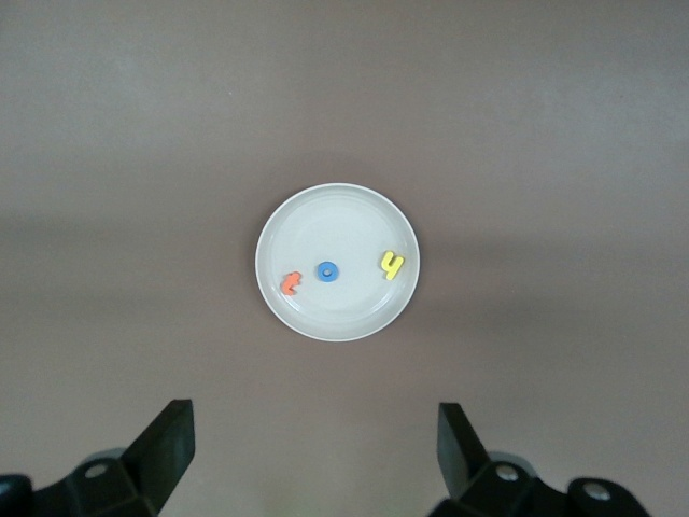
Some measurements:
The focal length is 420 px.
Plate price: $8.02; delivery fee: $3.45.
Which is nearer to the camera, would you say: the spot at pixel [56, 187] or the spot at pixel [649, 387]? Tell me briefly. That would be the spot at pixel [56, 187].
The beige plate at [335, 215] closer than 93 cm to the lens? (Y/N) Y
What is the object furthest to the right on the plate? A yellow letter-shaped piece
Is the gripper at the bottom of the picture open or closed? The gripper is open.
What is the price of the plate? $8.02
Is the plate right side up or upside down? The plate is right side up.
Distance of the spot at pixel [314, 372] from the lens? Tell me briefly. 56.5 cm from the camera.
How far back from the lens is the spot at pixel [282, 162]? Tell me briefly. Around 49.5 cm.
